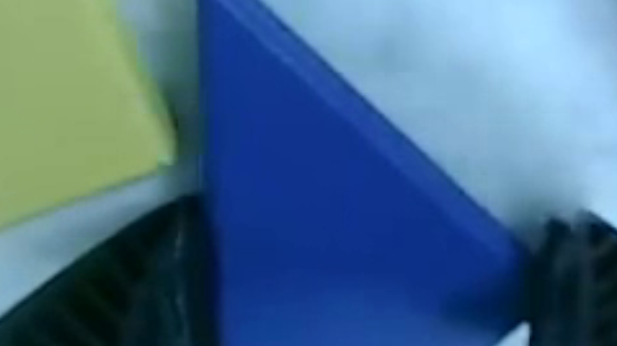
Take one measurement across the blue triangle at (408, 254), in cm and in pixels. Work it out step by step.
Real size ~ 3.0 cm
Edges: (217, 262), (522, 250)
Apparent size = sqrt((522 - 217)**2 + (262 - 250)**2) = 305 px
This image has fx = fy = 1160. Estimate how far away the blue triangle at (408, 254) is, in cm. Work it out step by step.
Depth = focal length * real size / apparent size = 1160 * 3.0 / 305 = 11.4 cm
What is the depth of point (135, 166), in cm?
11.1
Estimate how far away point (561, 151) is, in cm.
11.5
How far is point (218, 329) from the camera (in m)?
0.116
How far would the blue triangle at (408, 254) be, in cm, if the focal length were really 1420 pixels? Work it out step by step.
Depth = focal length * real size / apparent size = 1420 * 3.0 / 305 = 14.0 cm
